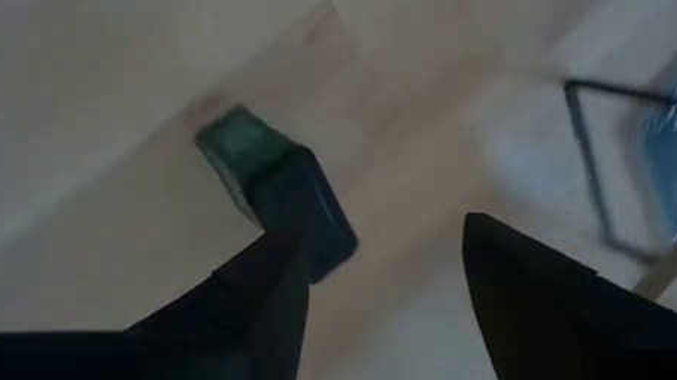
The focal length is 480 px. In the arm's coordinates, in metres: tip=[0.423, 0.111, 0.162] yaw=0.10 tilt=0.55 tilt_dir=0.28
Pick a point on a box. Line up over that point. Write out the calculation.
Box: at (272, 185)
Where the gripper would land: (199, 116)
Gap right in the picture ≈ 0.005 m
Gap up in the picture ≈ -0.014 m
Picture right, in the arm's axes = (cos(yaw), sin(yaw)) = (cos(0.10), sin(0.10)) = (0.995, 0.100)
Picture up, in the arm's axes = (-sin(yaw), cos(yaw)) = (-0.100, 0.995)
Move = gap right * picture right + gap up * picture up = 0.005 * (0.995, 0.100) + (-0.014) * (-0.100, 0.995) = (0.006, -0.013) m
New position = tip + move = (0.423, 0.111) + (0.006, -0.013) = (0.429, 0.098) m
Distance to move = sqrt(0.006^2 + (-0.013)^2) = 0.014 m
Lined up already (within 0.02 m)? 0.014 < 0.02, so yes
